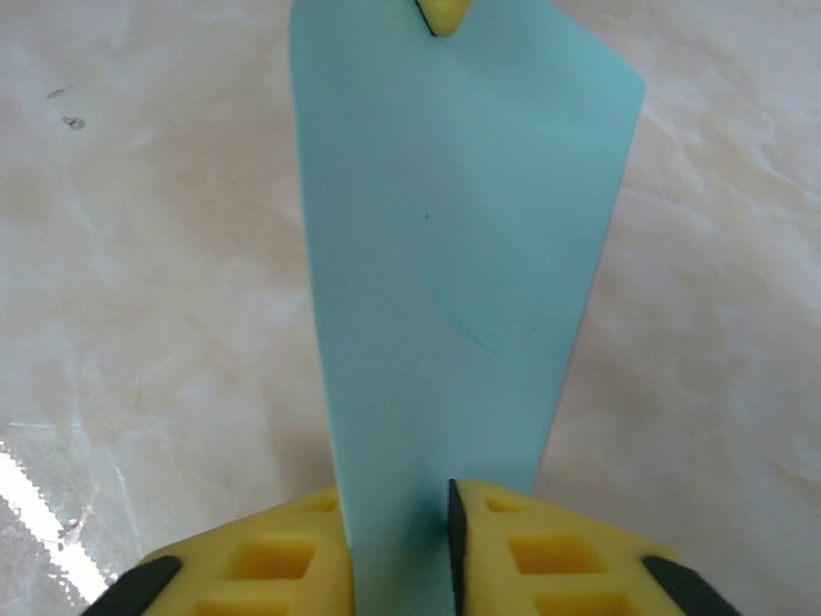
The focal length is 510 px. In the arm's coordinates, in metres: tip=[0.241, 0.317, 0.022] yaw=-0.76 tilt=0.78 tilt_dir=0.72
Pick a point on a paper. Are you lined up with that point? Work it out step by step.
Paper: pixel (463, 157)
Spot straight below the gripper: (411, 503)
Error right in the image ≈ 0.013 m
Error up in the image ≈ 0.082 m
Image right, in the arm's axes = (cos(yaw), sin(yaw)) = (cos(-0.76), sin(-0.76)) = (0.725, -0.689)
Image up, in the arm's axes = (-sin(yaw), cos(yaw)) = (0.689, 0.725)
Move = error right · image right + error up · image up = 0.013 · (0.725, -0.689) + 0.082 · (0.689, 0.725) = (0.066, 0.050) m
Goal = tip + move = (0.241, 0.317) + (0.066, 0.050) = (0.307, 0.367) m
Distance to move = √(0.066² + 0.050²) = 0.083 m
Lined up (within 0.02 m)? 0.083 ≥ 0.02, so no
